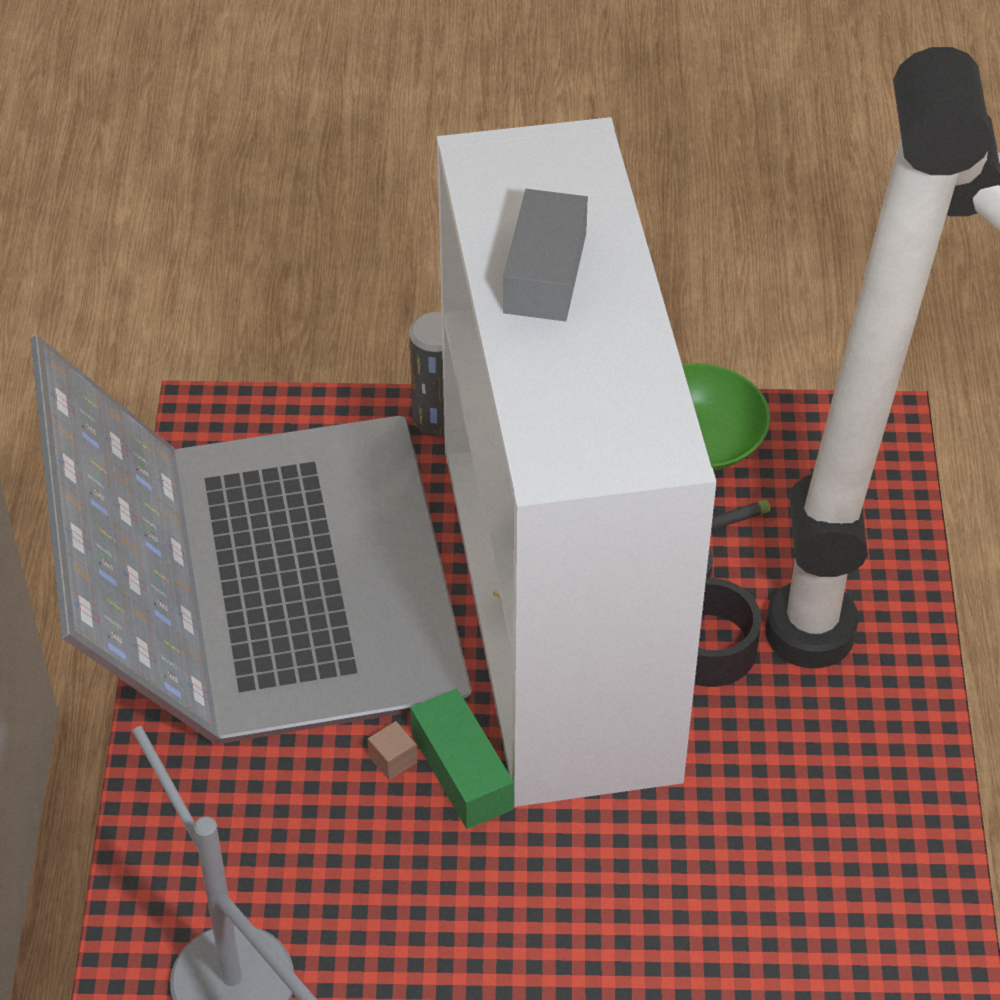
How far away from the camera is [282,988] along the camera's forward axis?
201.7 centimetres

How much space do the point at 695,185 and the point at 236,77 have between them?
2.432ft

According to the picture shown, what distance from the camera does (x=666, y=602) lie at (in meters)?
1.95

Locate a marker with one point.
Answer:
(740,514)

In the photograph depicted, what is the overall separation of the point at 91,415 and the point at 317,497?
9.45 inches

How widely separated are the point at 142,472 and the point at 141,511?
0.06m

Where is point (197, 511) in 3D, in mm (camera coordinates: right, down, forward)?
(-296, 11, 2350)

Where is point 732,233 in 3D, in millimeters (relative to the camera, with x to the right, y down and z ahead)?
(340, -389, 3505)

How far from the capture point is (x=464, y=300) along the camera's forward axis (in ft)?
7.32

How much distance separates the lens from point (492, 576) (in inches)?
90.41

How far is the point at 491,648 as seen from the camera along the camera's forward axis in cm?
224.2

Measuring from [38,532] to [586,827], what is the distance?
1.25 m

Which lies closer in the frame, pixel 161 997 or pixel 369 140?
pixel 161 997

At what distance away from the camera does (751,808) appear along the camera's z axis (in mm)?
2147

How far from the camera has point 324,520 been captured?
2342 mm

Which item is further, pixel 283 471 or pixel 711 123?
pixel 711 123

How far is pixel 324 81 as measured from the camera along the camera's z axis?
3.72 metres
